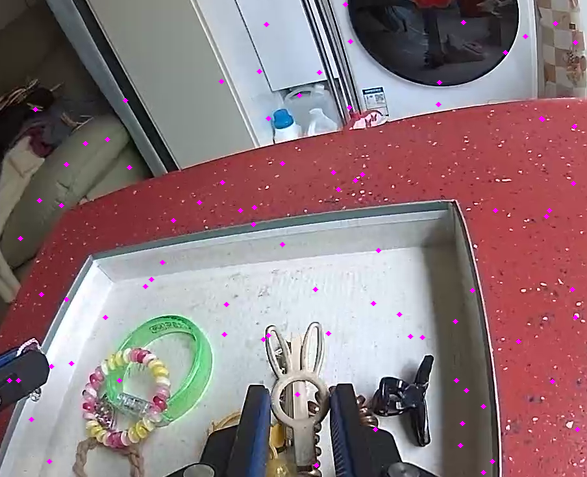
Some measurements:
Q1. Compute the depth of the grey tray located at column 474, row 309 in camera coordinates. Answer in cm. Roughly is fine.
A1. Approximately 18 centimetres.

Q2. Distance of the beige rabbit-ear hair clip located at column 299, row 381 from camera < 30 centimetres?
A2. yes

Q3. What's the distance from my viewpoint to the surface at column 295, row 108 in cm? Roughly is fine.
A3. The camera is 128 centimetres from the surface at column 295, row 108.

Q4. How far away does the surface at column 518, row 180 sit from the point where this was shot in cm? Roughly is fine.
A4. About 27 centimetres.

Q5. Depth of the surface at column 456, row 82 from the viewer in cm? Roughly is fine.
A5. It's roughly 110 centimetres from the lens.

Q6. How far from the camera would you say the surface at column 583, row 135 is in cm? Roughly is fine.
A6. The camera is 29 centimetres from the surface at column 583, row 135.

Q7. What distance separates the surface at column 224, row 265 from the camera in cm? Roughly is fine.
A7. I'd estimate 30 centimetres.

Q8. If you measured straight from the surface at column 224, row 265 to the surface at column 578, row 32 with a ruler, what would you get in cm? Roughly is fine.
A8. It's about 132 centimetres.

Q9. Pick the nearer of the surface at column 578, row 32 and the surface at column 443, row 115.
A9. The surface at column 443, row 115 is closer to the camera.

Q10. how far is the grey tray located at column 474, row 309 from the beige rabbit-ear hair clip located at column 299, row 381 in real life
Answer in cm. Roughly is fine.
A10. Looks like 10 centimetres.

